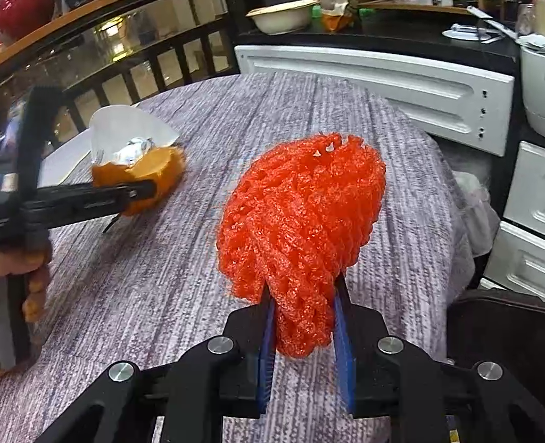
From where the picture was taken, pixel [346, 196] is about 11 cm away.
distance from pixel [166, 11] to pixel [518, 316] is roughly 164 cm
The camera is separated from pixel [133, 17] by 116 cm.
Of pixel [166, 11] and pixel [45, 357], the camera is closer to pixel [45, 357].
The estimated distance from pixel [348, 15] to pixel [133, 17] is 108 cm.
